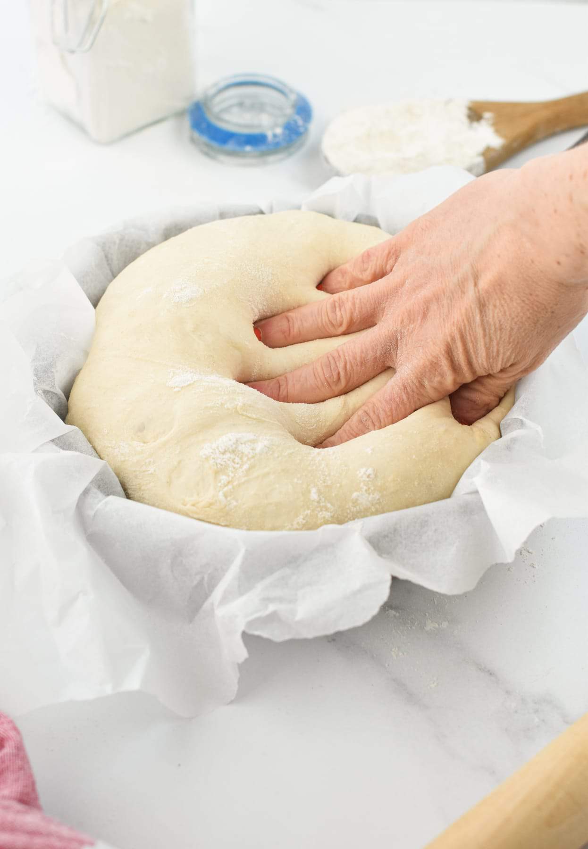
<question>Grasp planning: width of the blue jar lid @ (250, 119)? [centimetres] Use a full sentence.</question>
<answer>The breadth of the blue jar lid @ (250, 119) is about 8.5 cm.</answer>
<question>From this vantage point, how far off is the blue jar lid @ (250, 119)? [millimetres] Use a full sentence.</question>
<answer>The depth of the blue jar lid @ (250, 119) is 848 mm.</answer>
